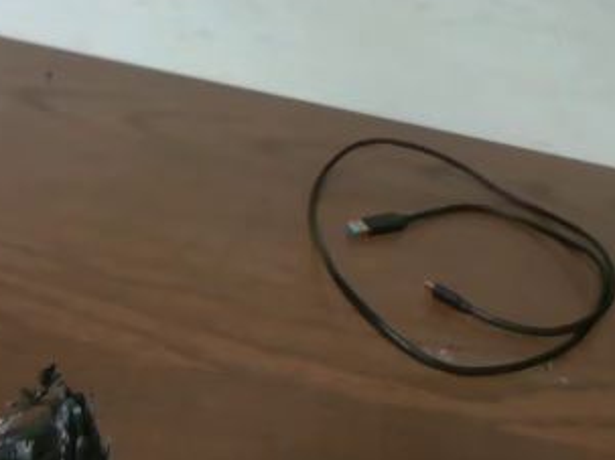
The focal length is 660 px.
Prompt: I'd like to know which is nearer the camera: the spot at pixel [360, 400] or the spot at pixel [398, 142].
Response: spot at pixel [360, 400]

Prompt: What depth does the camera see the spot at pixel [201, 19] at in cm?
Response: 60.7

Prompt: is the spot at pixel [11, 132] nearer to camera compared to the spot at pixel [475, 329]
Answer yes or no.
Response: no

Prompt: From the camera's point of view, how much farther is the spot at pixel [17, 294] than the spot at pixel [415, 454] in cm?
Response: 6.9

